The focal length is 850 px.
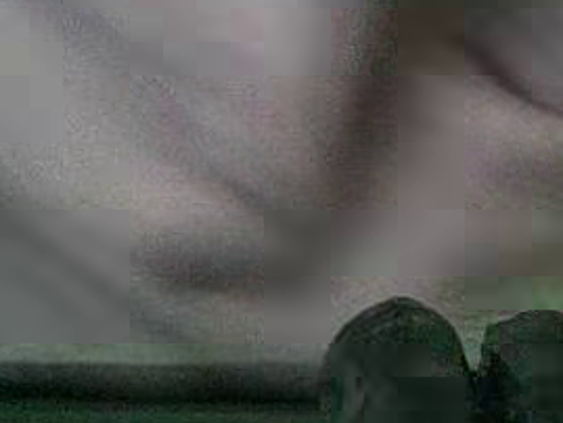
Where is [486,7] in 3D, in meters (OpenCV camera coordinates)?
(0.032, -0.031, 0.132)

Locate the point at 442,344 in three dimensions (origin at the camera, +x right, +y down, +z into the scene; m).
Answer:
(0.017, 0.014, 0.087)

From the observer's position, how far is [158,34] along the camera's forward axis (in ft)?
0.463

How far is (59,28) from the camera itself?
0.482 ft

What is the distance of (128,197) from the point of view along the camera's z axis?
0.538ft

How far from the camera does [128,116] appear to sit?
0.499 ft

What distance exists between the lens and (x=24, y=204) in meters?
0.172

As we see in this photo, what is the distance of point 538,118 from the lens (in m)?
0.143

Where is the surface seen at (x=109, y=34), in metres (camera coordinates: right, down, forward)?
(-0.027, -0.028, 0.145)

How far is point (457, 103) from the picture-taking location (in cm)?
14.3

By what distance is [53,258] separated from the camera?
0.189 metres

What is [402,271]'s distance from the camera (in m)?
0.175
